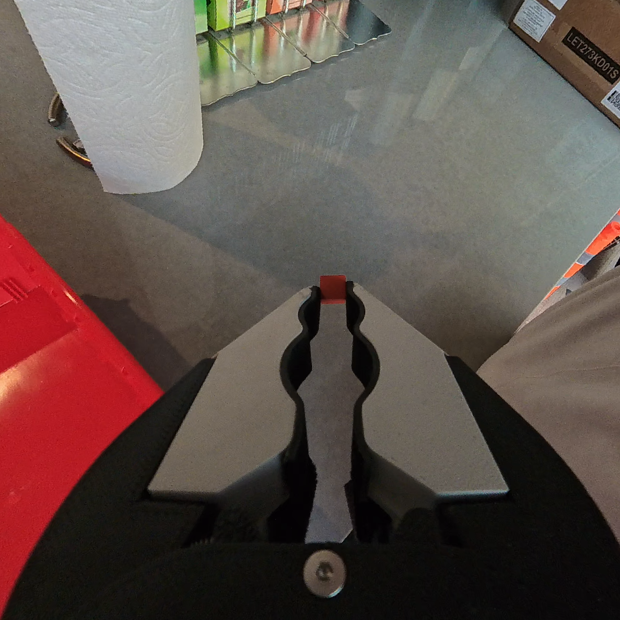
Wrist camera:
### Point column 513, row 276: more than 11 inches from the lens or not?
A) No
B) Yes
B

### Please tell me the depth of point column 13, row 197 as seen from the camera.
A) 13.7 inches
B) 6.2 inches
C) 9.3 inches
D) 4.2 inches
A

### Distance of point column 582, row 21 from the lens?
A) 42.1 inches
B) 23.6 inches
B

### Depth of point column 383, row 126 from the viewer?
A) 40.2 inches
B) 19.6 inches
B

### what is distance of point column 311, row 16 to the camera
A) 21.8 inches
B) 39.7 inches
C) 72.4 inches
A

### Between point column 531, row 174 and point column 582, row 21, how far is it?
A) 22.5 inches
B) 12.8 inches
B

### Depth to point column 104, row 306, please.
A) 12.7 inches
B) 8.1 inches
A

